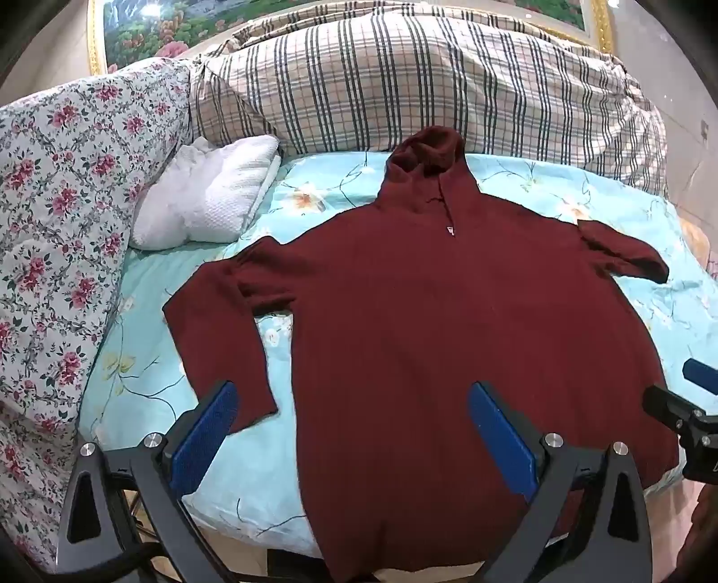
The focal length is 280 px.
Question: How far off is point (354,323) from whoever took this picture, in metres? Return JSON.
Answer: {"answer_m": 0.305}

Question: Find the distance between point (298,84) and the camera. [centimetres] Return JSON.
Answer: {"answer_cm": 48.3}

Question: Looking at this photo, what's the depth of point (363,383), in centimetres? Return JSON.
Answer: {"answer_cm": 25.7}

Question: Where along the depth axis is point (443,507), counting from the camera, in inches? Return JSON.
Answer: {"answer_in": 6.8}

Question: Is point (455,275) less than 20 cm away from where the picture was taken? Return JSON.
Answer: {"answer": false}

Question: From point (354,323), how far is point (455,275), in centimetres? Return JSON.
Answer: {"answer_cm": 15.1}

